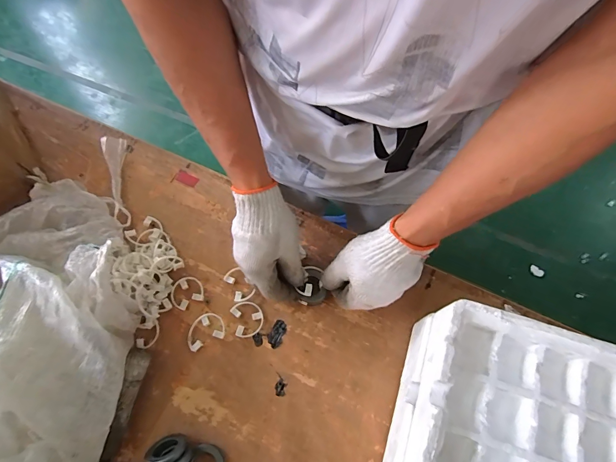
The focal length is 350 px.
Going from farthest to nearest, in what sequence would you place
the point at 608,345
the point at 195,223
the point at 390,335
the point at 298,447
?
the point at 195,223 > the point at 390,335 > the point at 298,447 > the point at 608,345

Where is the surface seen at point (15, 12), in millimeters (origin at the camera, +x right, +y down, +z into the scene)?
(-1505, -1114, 1817)

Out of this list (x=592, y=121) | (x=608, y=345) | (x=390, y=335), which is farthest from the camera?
(x=390, y=335)

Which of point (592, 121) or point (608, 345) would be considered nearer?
point (592, 121)

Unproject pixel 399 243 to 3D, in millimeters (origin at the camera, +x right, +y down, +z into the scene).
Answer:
(92, 13, 355)

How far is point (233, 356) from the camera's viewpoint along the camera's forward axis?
17.14 inches

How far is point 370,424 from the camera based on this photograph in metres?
0.405

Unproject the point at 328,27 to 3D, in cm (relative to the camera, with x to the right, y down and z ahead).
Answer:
(1.4, -15.0, 26.9)

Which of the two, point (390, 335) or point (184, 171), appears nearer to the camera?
point (390, 335)

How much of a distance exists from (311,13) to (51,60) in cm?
214.6

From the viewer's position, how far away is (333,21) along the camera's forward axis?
0.264m

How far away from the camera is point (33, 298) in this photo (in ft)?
1.146

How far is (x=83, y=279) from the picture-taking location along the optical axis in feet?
1.187

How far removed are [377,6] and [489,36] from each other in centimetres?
7.4

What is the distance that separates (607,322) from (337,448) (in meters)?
1.294

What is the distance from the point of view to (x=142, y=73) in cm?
165.9

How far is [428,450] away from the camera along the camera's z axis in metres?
0.292

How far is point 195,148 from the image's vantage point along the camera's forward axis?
4.874ft

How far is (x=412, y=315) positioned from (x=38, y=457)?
445 mm

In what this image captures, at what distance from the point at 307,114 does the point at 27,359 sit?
0.379 m

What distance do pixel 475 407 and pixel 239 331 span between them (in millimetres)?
278

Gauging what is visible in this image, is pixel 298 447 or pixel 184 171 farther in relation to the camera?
pixel 184 171

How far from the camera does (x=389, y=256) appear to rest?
1.195ft
